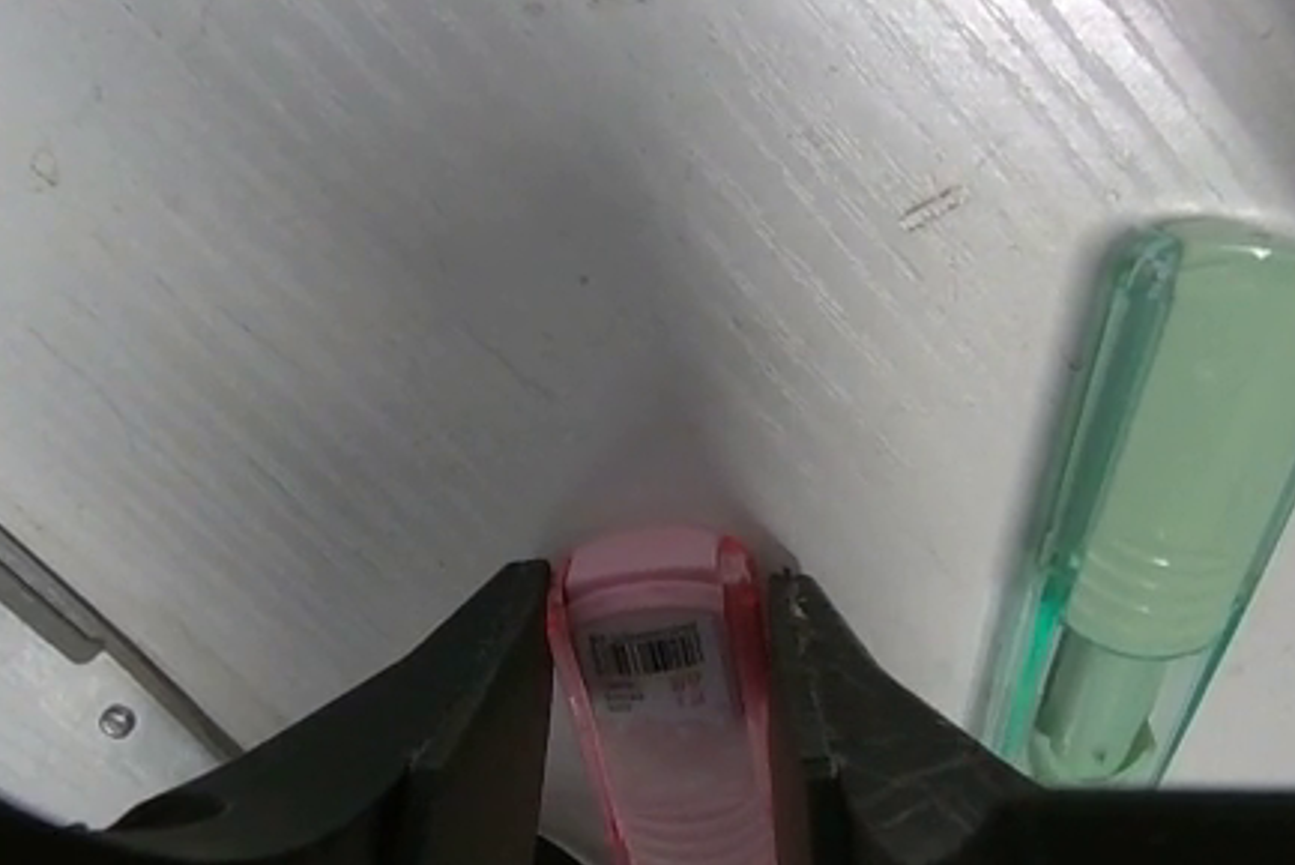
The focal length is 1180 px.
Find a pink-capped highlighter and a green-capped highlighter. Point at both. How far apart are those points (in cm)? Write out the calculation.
Pink-capped highlighter: at (659, 659), depth ≈ 14.0 cm
Green-capped highlighter: at (1233, 333), depth ≈ 12.3 cm
Gap in the image plane ≈ 7.1 cm
Depth gap = 14.0 - 12.3 = 1.7 cm
Distance = √(gap in the image plane² + depth gap²) = √(7.1² + 1.7²) = 7.3 cm
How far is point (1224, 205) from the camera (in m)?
0.129
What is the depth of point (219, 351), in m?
0.138
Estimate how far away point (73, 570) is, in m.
0.151
